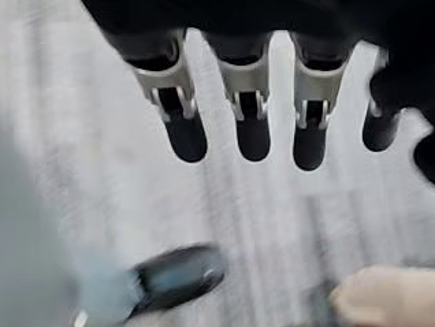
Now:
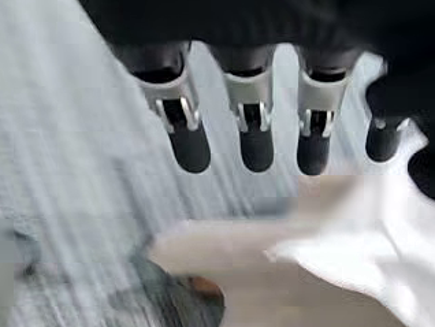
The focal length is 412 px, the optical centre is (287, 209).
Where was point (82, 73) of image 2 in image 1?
[294, 116]
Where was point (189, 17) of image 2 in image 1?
on the gripper
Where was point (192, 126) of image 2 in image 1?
on the gripper
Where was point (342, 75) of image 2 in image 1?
on the gripper
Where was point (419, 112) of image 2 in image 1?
on the gripper
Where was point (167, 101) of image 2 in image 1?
on the gripper
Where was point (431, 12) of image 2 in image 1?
on the gripper
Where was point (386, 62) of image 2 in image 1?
on the gripper
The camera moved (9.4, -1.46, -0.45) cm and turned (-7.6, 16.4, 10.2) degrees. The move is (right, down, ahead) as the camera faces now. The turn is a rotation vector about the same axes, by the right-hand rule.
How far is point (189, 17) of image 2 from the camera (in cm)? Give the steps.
Match in image 1: it moves with the camera, so can't triangulate
Depth by eye ≈ 8.5 cm
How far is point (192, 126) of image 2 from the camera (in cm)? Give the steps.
Match in image 1: it moves with the camera, so can't triangulate
Depth by eye ≈ 15.2 cm
